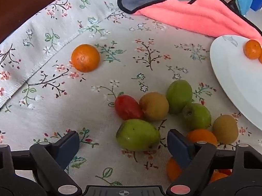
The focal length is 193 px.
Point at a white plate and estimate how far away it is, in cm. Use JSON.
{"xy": [261, 95], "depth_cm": 22.7}
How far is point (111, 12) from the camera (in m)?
0.310
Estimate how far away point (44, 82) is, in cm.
19.9
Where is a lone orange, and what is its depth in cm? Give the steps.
Location: (86, 57)
Edge pixels: (71, 58), (100, 58)
Apparent span = 100 - 71 = 29 px
True span ~ 3.2 cm
Depth = focal length * true span / apparent span = 193 * 3.2 / 29 = 21.3 cm
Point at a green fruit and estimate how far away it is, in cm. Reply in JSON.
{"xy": [138, 135], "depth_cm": 15.0}
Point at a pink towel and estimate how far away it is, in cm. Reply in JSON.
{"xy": [196, 15], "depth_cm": 29.7}
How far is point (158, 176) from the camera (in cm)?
15.3
